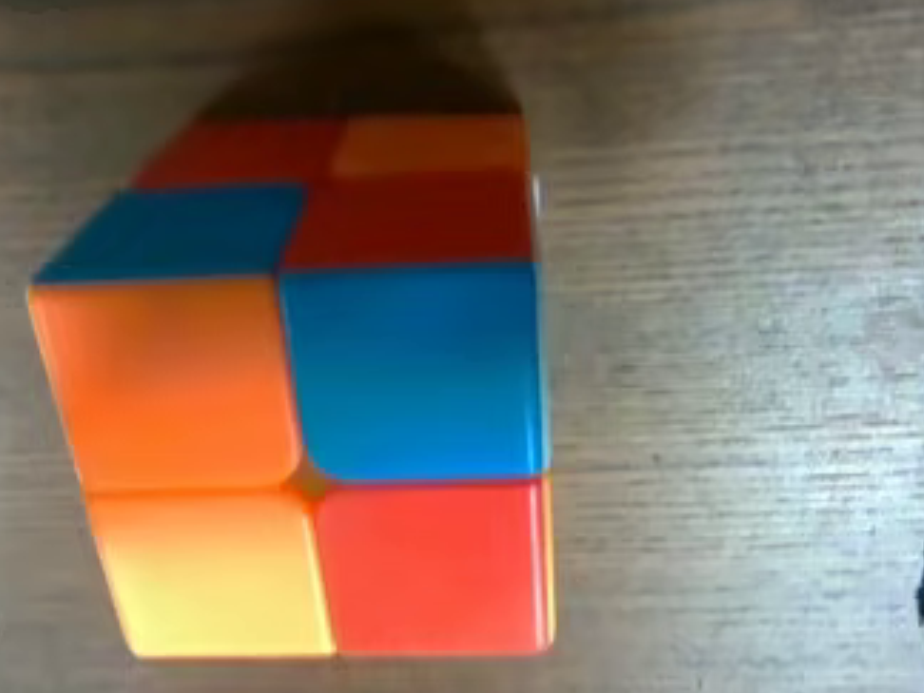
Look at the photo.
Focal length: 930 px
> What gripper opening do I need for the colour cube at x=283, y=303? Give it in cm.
That'd be about 4.9 centimetres.
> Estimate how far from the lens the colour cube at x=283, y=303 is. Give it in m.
Roughly 0.088 metres from the viewpoint.
